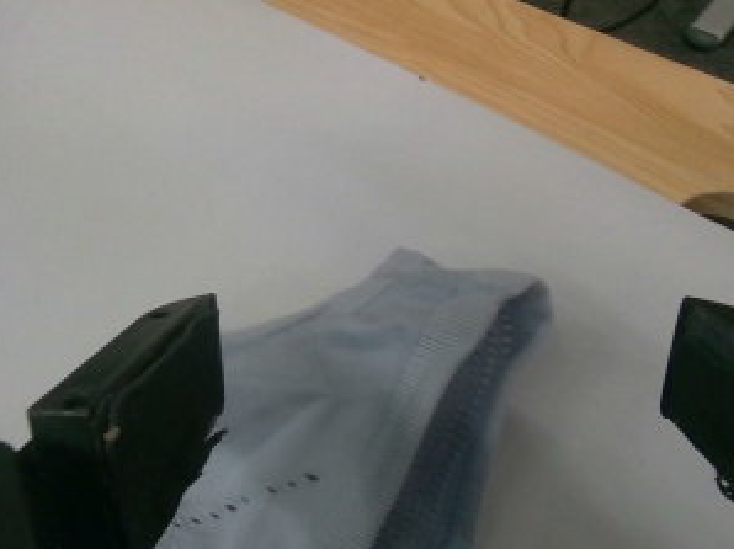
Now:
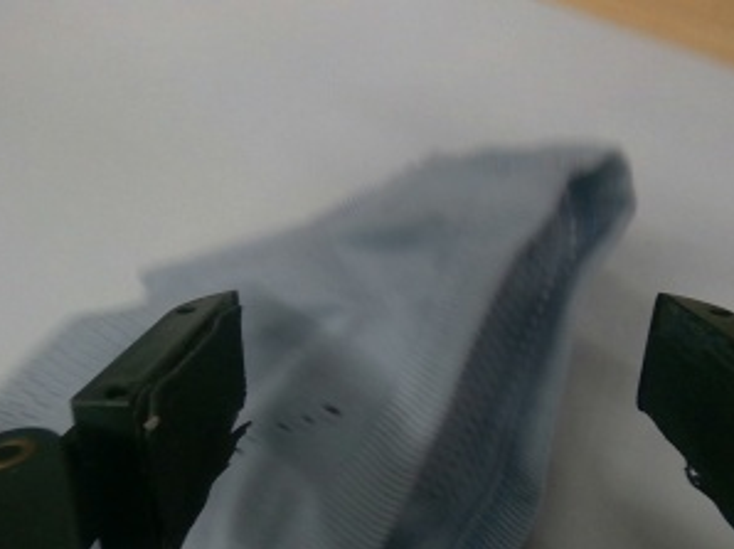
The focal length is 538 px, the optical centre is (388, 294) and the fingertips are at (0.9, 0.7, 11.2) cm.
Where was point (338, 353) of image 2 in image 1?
[317, 430]
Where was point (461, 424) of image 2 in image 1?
[416, 485]
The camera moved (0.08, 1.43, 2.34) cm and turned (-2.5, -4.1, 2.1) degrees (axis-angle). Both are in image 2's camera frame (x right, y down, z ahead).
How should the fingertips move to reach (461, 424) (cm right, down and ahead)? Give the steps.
Same point in image 1: (416, 485)
Lens distortion: small
With the camera's turn undone = (416, 485) rotated by (2.5, 4.1, -2.1) degrees = (461, 458)
Parallax in y = 458 − 424 = 34 px
Pixels from centre = 458 − 294 = 164 px
Depth = (focal length × move down − pixels from centre × move ahead) / parallax = (538 × 1.43 − 164 × 2.34) / 34 = (769.34 − 383.76) / 34 = 385.58 / 34 = 11.3 cm
Right of the camera = (x − centre x) × depth / focal length = (461 − 388) × 11.3 / 538 = 1.5 cm
Down from the camera = (y − centre y) × depth / focal length = (424 − 294) × 11.3 / 538 = 2.7 cm
Offset = (right, down, depth) − fingertips = (1.5, 2.7, 11.3) − (0.9, 0.7, 11.2) = (0.6, 2.0, 0.1) cm
Between the fingers? no
